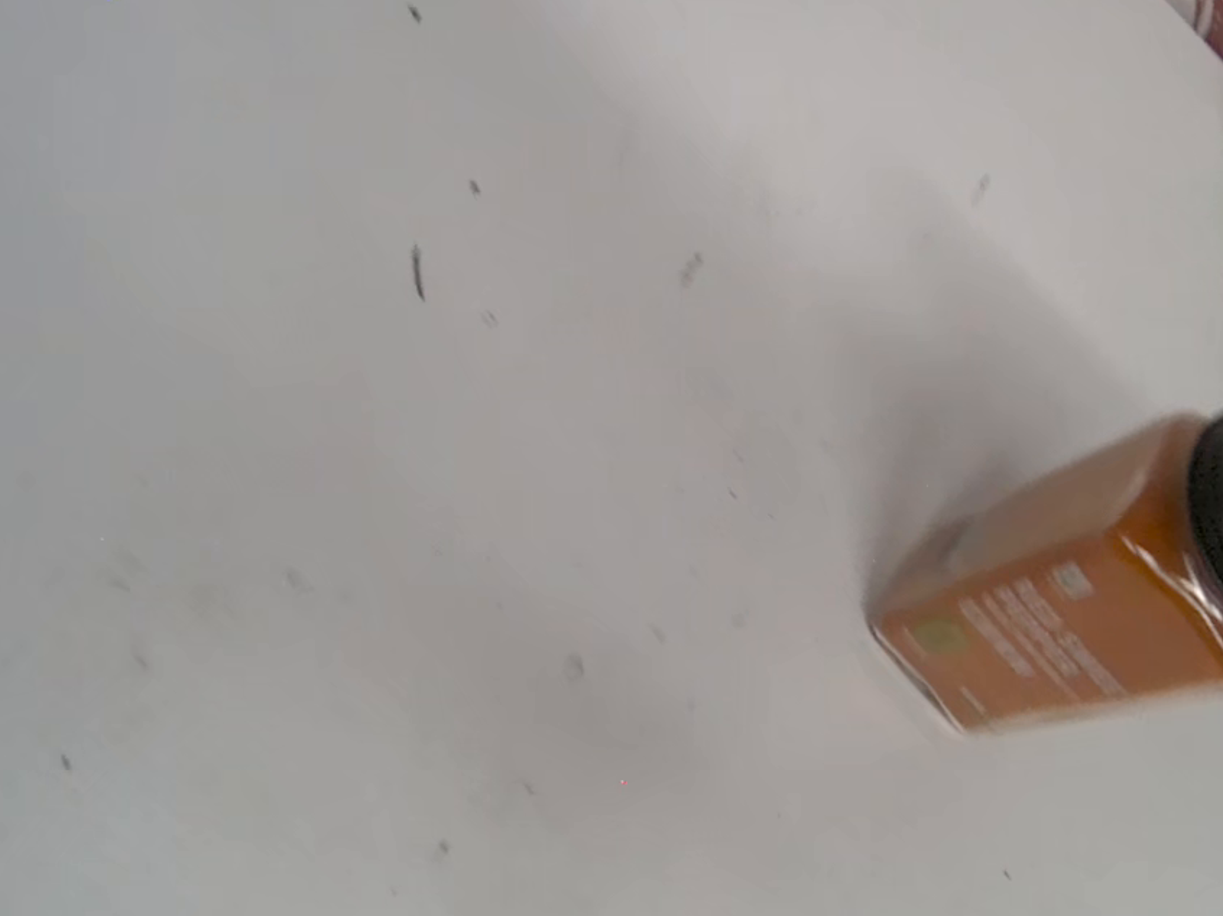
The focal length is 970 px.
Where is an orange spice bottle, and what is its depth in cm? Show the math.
Location: (1222, 541)
Edges: (1095, 454), (1197, 686)
Span in the image = √((1197 − 1095)² + (686 − 454)²) = 253 px
Physical span ≈ 4.9 cm
Distance = focal length × physical span / span in the image = 970 × 4.9 / 253 = 18.8 cm
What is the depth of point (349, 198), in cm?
23.7
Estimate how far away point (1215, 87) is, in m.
0.384
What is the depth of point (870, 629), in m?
0.258
